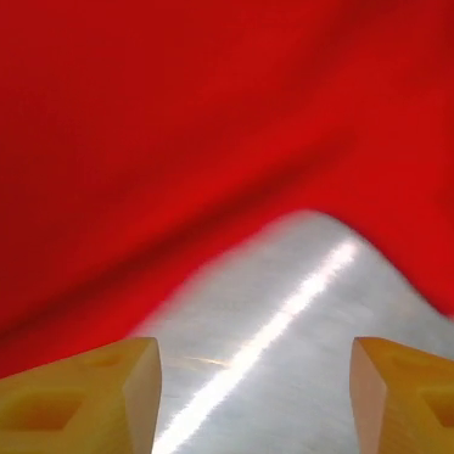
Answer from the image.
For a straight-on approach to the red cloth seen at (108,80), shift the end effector 5.9 centimetres to the left and 2.6 centimetres up.
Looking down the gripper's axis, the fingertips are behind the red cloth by 12.2 centimetres.
